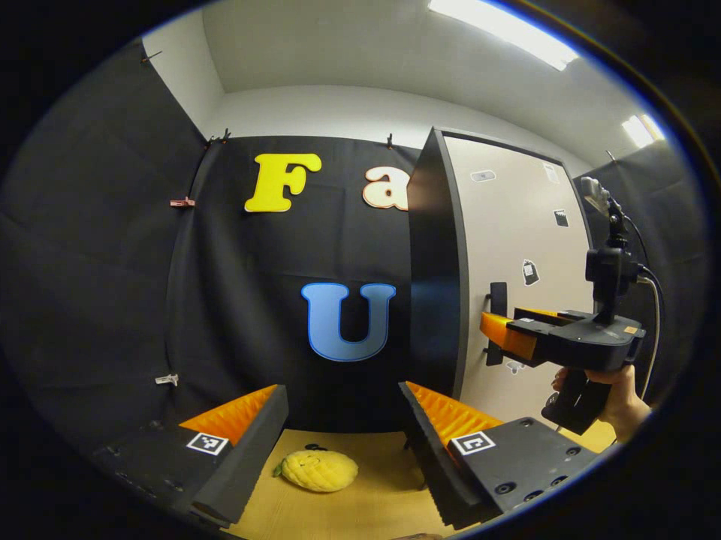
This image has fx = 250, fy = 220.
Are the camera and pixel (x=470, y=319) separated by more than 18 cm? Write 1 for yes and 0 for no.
1
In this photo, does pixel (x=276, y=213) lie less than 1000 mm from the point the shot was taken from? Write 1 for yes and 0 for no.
1
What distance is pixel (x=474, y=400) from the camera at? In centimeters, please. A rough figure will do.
That's 33 cm.
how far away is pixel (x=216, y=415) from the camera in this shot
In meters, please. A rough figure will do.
It's about 0.08 m away.
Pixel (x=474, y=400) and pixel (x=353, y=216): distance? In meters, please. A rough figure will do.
Close to 0.75 m.
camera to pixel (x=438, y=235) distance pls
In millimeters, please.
Approximately 462 mm.
